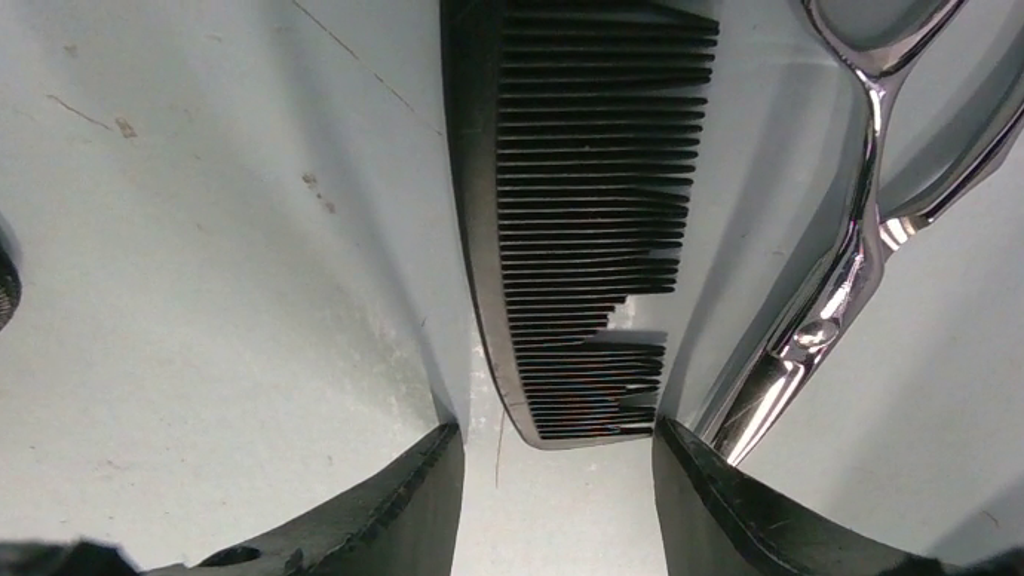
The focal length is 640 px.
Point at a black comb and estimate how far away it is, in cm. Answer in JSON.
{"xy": [575, 73], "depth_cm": 8.3}
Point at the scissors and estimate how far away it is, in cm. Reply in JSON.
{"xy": [723, 423], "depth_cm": 14.8}
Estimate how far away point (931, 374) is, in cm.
13.6
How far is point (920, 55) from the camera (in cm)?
8.3
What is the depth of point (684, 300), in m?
0.118
